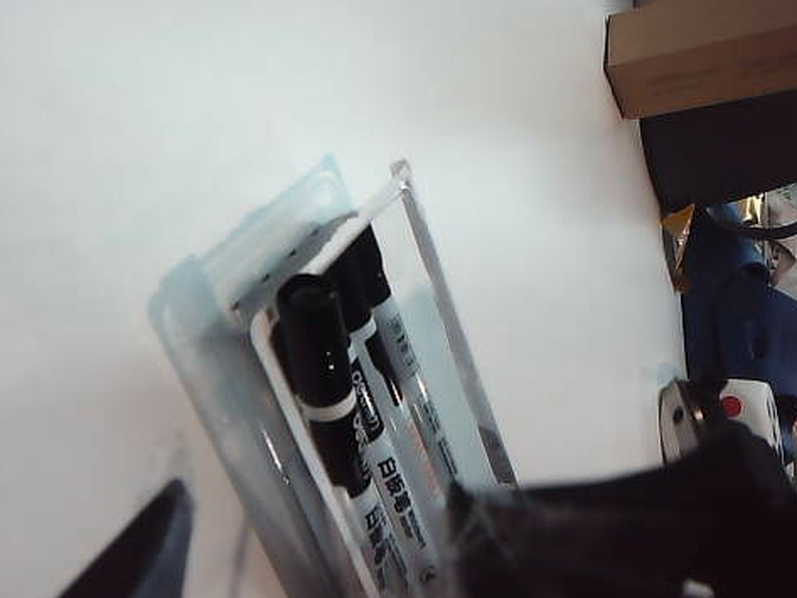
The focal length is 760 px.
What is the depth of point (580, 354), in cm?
48.2
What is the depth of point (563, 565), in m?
0.192
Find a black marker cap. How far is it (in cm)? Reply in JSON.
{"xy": [315, 339], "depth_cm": 18.6}
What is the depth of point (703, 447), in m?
0.222
